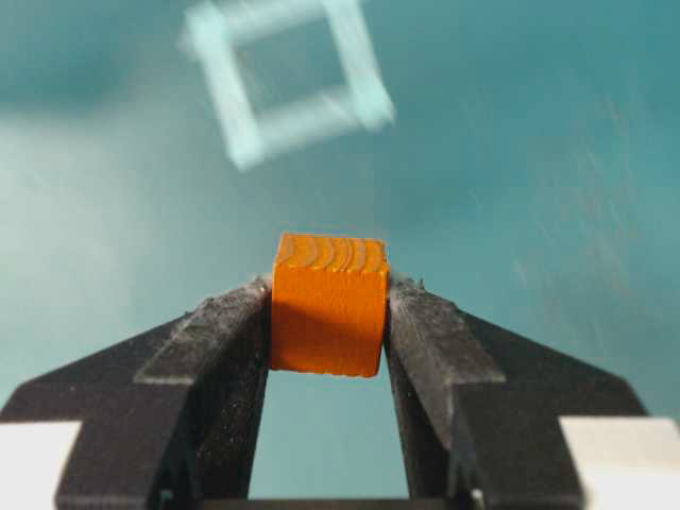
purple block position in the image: not in view
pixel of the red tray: red tray not found
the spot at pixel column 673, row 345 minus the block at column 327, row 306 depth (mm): 121
